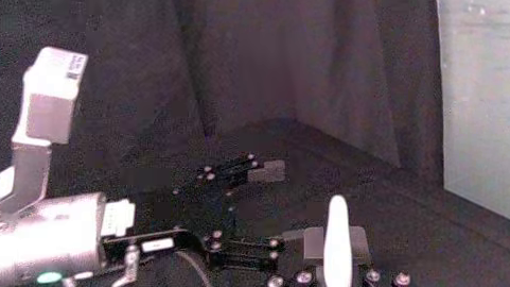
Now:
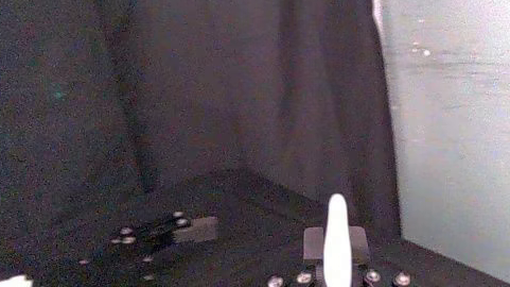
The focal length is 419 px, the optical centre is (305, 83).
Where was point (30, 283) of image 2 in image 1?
[133, 205]
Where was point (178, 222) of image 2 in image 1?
[251, 164]
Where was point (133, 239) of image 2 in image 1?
[213, 176]
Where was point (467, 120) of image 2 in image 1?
out of view
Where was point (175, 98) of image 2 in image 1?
[233, 48]
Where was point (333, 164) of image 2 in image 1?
[380, 117]
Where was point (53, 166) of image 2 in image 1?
[125, 107]
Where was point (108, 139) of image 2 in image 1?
[173, 85]
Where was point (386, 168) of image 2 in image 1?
[432, 124]
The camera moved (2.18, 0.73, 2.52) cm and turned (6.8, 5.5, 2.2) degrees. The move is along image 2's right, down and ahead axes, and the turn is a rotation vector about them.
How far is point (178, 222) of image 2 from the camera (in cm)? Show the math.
Same point in image 1: (251, 164)
Lens distortion: small
With the camera's turn undone = (251, 164) rotated by (-6.8, -5.5, -2.2) degrees = (211, 222)
Shift in x = 211 - 178 = 33 px
Pixels from centre = 211 - 305 = -94 px
Depth = (focal length * move right - pixels from centre * move ahead) / shift = (419 * 2.18 - (-94) * 2.52) / 33 = (913.42 - (-236.88)) / 33 = 1150.3 / 33 = 34.9 cm
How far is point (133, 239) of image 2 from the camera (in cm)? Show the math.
Same point in image 1: (213, 176)
Lens distortion: small
With the camera's turn undone = (213, 176) rotated by (-6.8, -5.5, -2.2) degrees = (171, 238)
Shift in x = 171 - 133 = 38 px
Pixels from centre = 171 - 305 = -134 px
Depth = (focal length * move right - pixels from centre * move ahead) / shift = (419 * 2.18 - (-134) * 2.52) / 38 = (913.42 - (-337.68)) / 38 = 1251.1 / 38 = 32.9 cm
